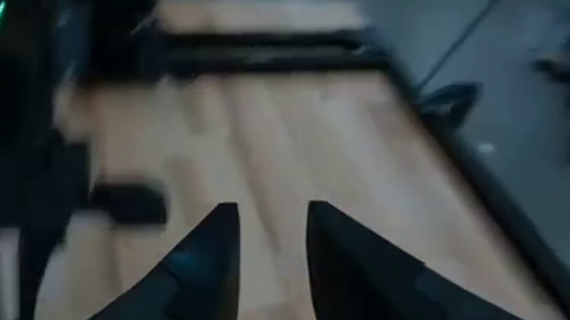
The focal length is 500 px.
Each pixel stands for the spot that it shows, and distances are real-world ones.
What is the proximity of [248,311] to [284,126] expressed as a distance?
0.239 metres

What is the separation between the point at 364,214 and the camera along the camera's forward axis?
1.720 feet

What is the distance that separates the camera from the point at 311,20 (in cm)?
75.3

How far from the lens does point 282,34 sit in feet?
2.270

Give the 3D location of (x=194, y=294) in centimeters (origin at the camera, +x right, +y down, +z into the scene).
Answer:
(-1.2, 1.8, 6.6)

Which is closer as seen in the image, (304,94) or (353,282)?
(353,282)

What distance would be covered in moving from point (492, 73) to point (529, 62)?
0.290 m

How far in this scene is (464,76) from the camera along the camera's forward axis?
2357 mm

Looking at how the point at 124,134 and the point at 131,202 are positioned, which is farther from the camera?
the point at 124,134

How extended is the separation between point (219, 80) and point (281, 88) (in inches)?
3.12

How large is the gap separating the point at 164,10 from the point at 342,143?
1.030 feet

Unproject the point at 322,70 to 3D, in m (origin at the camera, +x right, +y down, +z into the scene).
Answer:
(0.049, -0.121, 0.682)

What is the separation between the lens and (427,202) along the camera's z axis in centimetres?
56.1

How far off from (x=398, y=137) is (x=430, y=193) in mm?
86

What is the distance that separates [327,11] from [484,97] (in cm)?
167.5

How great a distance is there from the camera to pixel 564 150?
2109mm

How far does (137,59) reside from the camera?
563mm

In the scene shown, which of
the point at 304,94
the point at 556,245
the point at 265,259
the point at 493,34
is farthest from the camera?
the point at 493,34

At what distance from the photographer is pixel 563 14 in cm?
310.9

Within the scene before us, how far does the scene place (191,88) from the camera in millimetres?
595

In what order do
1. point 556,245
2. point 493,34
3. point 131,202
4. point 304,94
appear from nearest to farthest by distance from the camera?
point 131,202
point 304,94
point 556,245
point 493,34

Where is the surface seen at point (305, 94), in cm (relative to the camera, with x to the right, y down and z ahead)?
(2.4, -8.3, 64.2)
